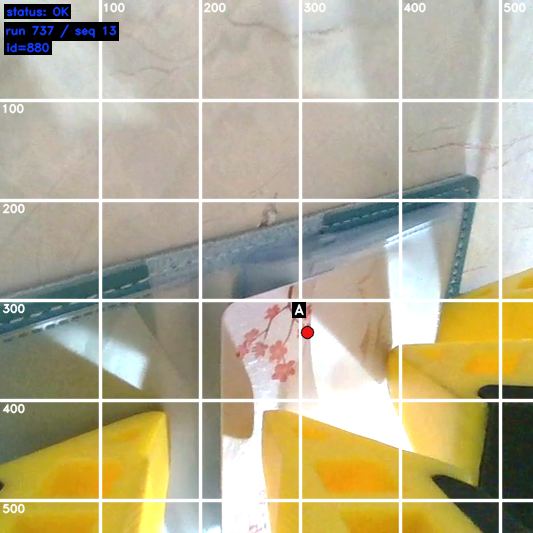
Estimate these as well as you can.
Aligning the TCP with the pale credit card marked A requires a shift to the right.
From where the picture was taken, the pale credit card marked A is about 10.0 cm away.
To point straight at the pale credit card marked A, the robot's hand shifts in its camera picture up.
